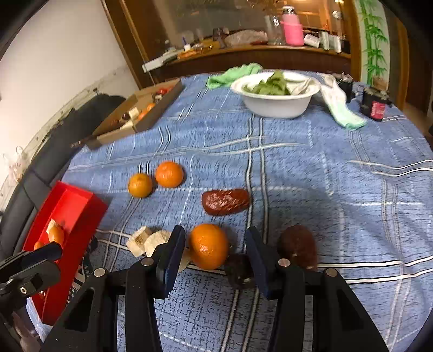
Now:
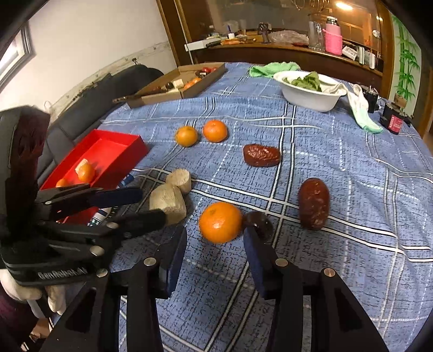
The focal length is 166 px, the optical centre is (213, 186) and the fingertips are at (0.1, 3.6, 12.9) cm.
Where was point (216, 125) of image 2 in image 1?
[168, 168]
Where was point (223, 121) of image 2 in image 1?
[177, 160]
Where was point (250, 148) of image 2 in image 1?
[209, 198]
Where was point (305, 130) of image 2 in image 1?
[277, 150]
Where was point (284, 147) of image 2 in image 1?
[252, 184]
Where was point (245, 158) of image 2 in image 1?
[205, 210]
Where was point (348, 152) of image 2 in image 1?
[335, 169]
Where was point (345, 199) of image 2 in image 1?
[337, 236]
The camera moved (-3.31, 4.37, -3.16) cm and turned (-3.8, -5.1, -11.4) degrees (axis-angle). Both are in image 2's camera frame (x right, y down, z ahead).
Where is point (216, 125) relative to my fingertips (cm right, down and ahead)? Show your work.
Same point in image 1: (168, 168)
Lens distortion: small
Corrected for the turn = (168, 168) rotated by (3.8, 5.1, 11.4) degrees = (188, 150)
Disparity in x = 188 - 216 = -28 px
Pixels from centre = 188 - 213 = -25 px
Depth = (focal length * move right - pixels from centre * move ahead) / disparity = (166 * (-3.31) - (-25) * (-3.16)) / (-28) = (-549.46 - 79) / (-28) = -628.46 / (-28) = 22.4 cm
Right of the camera ~ 0.4 cm
Down from the camera ~ -8.7 cm
Offset = (right, down, depth) - fingertips = (0.4, -8.7, 22.4) - (0.1, 3.6, 12.9) = (0.3, -12.3, 9.5) cm
Is that point where the fingertips would close? no
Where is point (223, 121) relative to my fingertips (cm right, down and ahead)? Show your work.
Same point in image 1: (177, 160)
Lens distortion: small
Corrected for the turn = (177, 160) rotated by (3.8, 5.1, 11.4) degrees = (199, 144)
Disparity in x = 199 - 223 = -24 px
Pixels from centre = 199 - 213 = -14 px
Depth = (focal length * move right - pixels from centre * move ahead) / disparity = (166 * (-3.31) - (-14) * (-3.16)) / (-24) = (-549.46 - 44.24) / (-24) = -593.7 / (-24) = 24.7 cm
Right of the camera ~ 1.5 cm
Down from the camera ~ -10.2 cm
Offset = (right, down, depth) - fingertips = (1.5, -10.2, 24.7) - (0.1, 3.6, 12.9) = (1.4, -13.8, 11.8) cm
Is that point where the fingertips would close? no
